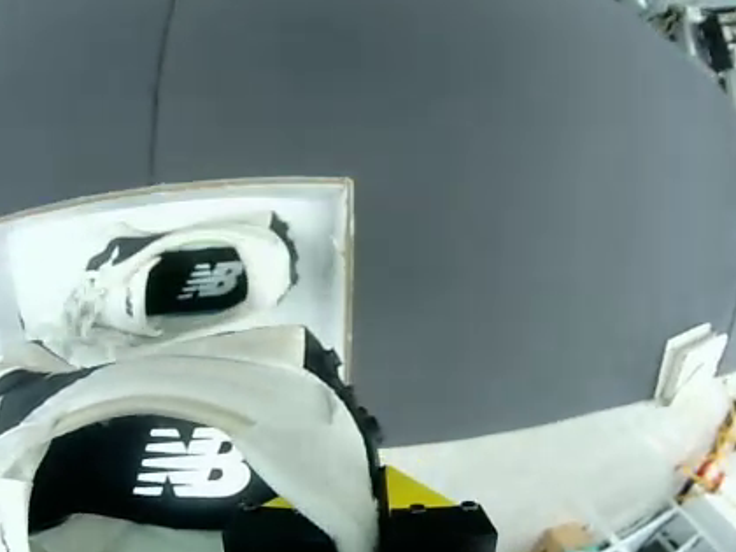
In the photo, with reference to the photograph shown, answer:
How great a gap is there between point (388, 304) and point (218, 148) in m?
0.232

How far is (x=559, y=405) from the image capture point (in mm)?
488

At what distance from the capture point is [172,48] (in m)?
0.276

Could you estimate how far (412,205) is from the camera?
0.368 meters

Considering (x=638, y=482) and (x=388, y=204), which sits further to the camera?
(x=638, y=482)

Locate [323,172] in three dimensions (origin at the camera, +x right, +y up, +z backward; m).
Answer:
(-0.042, 0.099, -0.341)

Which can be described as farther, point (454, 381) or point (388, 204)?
point (454, 381)

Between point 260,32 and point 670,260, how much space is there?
0.675m

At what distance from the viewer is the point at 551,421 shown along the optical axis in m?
0.493

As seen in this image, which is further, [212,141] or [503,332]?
[503,332]

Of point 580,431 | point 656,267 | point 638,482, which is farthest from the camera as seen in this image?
point 638,482

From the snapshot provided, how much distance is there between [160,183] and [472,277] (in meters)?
0.338

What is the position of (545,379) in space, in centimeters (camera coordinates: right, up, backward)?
(25.3, -13.8, -46.5)

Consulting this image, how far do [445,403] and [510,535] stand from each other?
2120 millimetres

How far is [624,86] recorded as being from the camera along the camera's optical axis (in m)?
0.391

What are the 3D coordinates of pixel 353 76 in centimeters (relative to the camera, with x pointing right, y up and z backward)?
(-1.3, 19.7, -32.5)

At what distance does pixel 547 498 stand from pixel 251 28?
2.453 m

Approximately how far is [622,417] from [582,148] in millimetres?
2111

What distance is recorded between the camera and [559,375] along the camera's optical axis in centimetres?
47.1

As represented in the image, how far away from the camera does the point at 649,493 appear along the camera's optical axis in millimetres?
2214

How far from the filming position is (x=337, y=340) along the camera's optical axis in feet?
0.906

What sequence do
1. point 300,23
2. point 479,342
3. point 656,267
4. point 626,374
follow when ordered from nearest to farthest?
1. point 300,23
2. point 479,342
3. point 656,267
4. point 626,374

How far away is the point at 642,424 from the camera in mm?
1832
